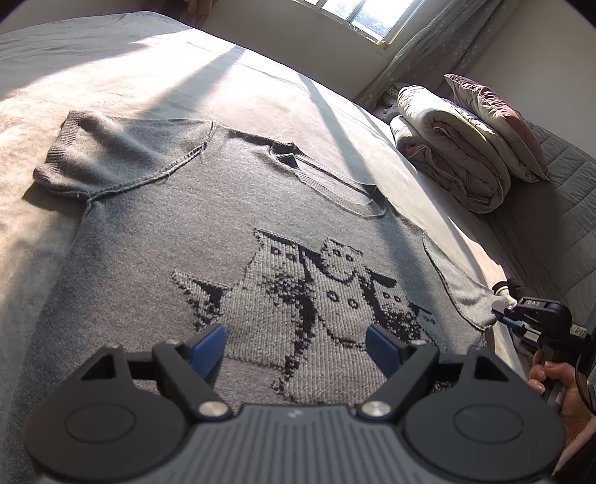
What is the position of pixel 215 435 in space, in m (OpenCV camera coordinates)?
(-0.017, 0.037, 0.049)

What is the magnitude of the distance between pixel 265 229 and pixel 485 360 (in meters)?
0.196

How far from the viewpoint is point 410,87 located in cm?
106.7

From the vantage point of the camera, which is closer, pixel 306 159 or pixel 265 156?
pixel 265 156

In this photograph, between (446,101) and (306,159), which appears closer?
(306,159)

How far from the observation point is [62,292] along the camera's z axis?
11.6 centimetres

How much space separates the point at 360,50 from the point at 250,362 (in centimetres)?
243.9

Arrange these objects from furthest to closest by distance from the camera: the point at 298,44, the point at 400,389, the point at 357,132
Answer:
the point at 298,44 → the point at 357,132 → the point at 400,389

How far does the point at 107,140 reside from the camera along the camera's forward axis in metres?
0.204

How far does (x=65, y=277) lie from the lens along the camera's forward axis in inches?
4.78

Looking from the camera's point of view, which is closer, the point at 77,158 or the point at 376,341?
the point at 376,341

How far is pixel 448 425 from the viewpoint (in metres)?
0.048

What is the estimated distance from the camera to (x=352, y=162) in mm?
507

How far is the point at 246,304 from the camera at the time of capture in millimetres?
178

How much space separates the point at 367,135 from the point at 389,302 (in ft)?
2.235

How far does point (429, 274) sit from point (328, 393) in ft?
0.860

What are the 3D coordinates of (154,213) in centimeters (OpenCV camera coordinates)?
(-10.3, -3.5, 18.6)

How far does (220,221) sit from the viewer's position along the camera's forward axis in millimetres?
217

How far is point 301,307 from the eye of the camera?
20.1 cm

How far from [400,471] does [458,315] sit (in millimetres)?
361

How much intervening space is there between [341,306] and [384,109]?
6.149 feet

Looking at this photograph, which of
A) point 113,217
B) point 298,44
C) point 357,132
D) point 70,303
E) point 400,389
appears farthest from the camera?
point 298,44

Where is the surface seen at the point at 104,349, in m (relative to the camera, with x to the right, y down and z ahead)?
(-0.067, 0.031, 0.078)
